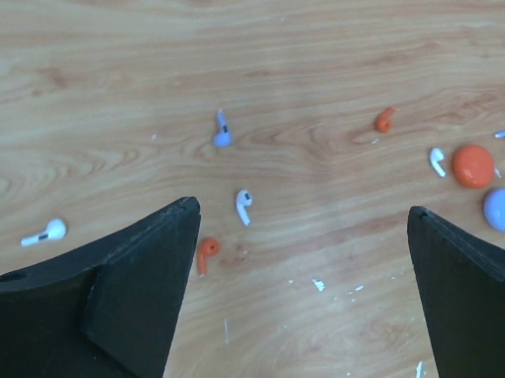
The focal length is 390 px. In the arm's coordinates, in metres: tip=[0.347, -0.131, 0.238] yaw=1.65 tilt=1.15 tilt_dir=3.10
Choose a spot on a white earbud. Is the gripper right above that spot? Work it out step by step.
White earbud: at (56, 229)
Spot straight below the gripper: (237, 241)
Offset right in the picture ≈ -0.147 m
Offset up in the picture ≈ 0.002 m
Picture right, in the arm's axes = (cos(yaw), sin(yaw)) = (cos(1.65), sin(1.65)) = (-0.079, 0.997)
Picture up, in the arm's axes = (-sin(yaw), cos(yaw)) = (-0.997, -0.079)
Move = offset right × picture right + offset up × picture up = -0.147 × (-0.079, 0.997) + 0.002 × (-0.997, -0.079) = (0.010, -0.147) m
New position = tip + move = (0.347, -0.131) + (0.010, -0.147) = (0.357, -0.278) m
Distance to move = √(0.010² + (-0.147)²) = 0.147 m
Lined up (within 0.02 m)? 0.147 ≥ 0.02, so no
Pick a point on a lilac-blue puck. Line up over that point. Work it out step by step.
Lilac-blue puck: at (504, 204)
Spot straight below the gripper: (237, 241)
Offset right in the picture ≈ 0.288 m
Offset up in the picture ≈ 0.050 m
Picture right, in the arm's axes = (cos(yaw), sin(yaw)) = (cos(1.65), sin(1.65)) = (-0.079, 0.997)
Picture up, in the arm's axes = (-sin(yaw), cos(yaw)) = (-0.997, -0.079)
Move = offset right × picture right + offset up × picture up = 0.288 × (-0.079, 0.997) + 0.050 × (-0.997, -0.079) = (-0.073, 0.283) m
New position = tip + move = (0.347, -0.131) + (-0.073, 0.283) = (0.274, 0.152) m
Distance to move = √((-0.073)² + 0.283²) = 0.292 m
Lined up already (within 0.02 m)? 0.292 ≥ 0.02, so no
